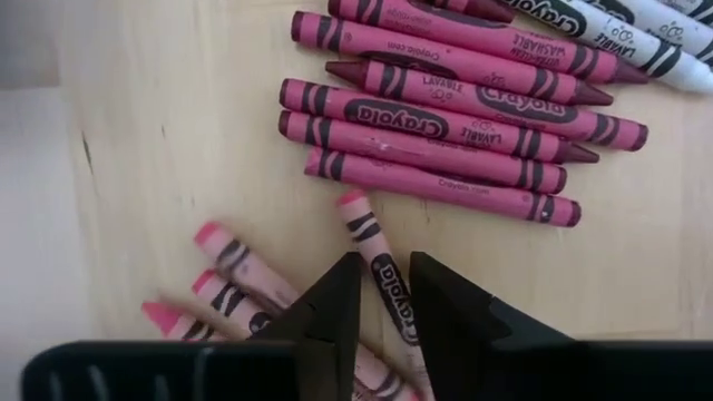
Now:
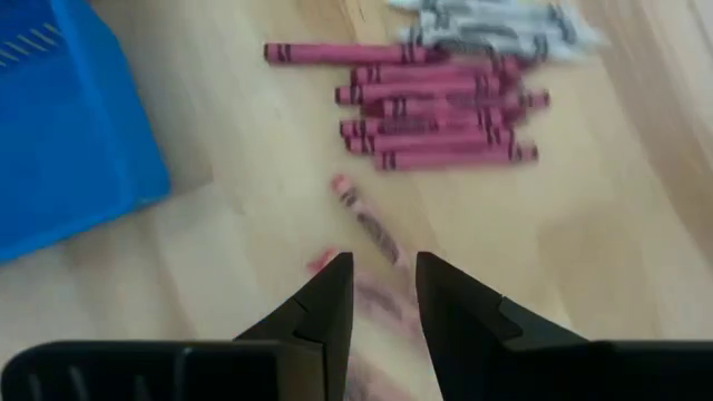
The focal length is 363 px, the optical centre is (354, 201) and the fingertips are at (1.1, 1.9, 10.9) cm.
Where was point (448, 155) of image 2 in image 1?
[435, 183]
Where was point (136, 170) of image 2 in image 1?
out of view
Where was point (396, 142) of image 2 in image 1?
[363, 138]
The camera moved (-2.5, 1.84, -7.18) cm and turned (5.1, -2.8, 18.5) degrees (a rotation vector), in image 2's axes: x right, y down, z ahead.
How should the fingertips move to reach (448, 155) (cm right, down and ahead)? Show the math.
In image 1: (435, 183)
Lens distortion: small
With the camera's turn undone = (435, 183) rotated by (-5.1, 2.8, -18.5) degrees = (448, 187)
Parallax in y = 187 − 155 = 32 px
Pixels from centre = 187 − 201 = -14 px
Depth = (focal length × move down − pixels from centre × move ahead) ÷ parallax = (363 × 1.84 − (-14) × (-7.18)) ÷ 32 = (667.92 − 100.52) ÷ 32 = 567.4 ÷ 32 = 17.7 cm
Right of the camera = (x − centre x) × depth ÷ focal length = (448 − 354) × 17.7 ÷ 363 = 4.6 cm
Down from the camera = (y − centre y) × depth ÷ focal length = (155 − 201) × 17.7 ÷ 363 = -2.2 cm
From the fingertips = (right, down, depth) − fingertips = (4.6, -2.2, 17.7) − (1.1, 1.9, 10.9) = (3.5, -4.1, 6.8) cm
Between the fingers? no
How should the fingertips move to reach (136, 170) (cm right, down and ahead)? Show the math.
In image 1: out of view, so can't triangulate
Depth by eye ≈ 14.9 cm
Right of the camera = (x − centre x) × depth ÷ focal length = (136 − 354) × 14.9 ÷ 363 = -8.9 cm
Down from the camera = (y − centre y) × depth ÷ focal length = (170 − 201) × 14.9 ÷ 363 = -1.3 cm
From the fingertips = (right, down, depth) − fingertips = (-8.9, -1.3, 14.9) − (1.1, 1.9, 10.9) = (-10.0, -3.2, 4.0) cm
Between the fingers? no
